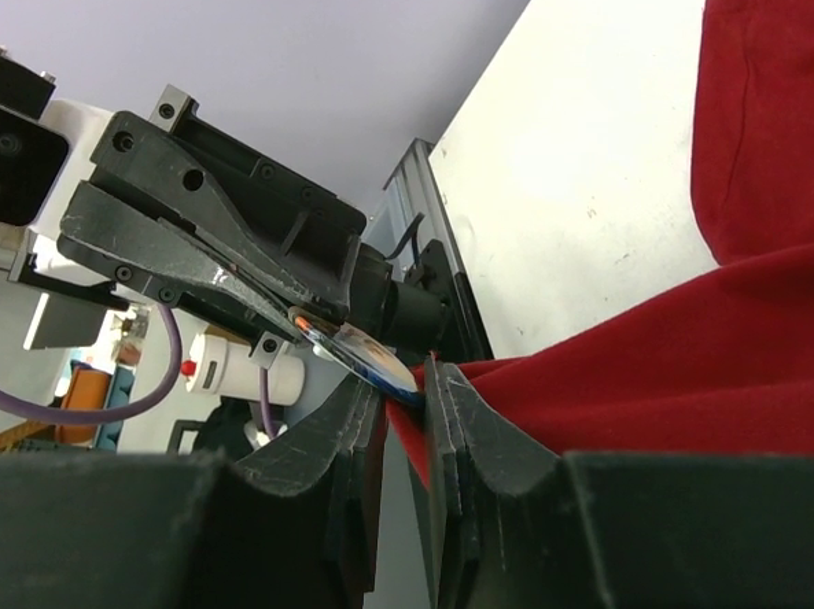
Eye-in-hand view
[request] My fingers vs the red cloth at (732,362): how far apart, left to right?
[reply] That's 0.16 metres to the right.
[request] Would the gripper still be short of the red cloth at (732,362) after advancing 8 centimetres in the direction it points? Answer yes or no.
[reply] no
